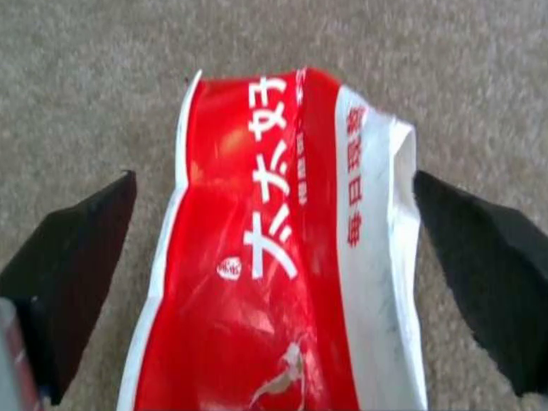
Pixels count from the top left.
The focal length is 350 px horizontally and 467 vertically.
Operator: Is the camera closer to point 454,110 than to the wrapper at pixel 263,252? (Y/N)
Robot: N
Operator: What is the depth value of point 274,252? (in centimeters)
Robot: about 12.9 centimeters
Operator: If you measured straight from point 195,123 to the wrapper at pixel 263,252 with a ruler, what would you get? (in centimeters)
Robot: about 5.1 centimeters
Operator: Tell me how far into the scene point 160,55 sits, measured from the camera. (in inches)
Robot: about 8.3 inches
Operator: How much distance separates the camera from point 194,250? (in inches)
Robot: about 5.1 inches
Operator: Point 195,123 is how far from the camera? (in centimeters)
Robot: about 14.5 centimeters
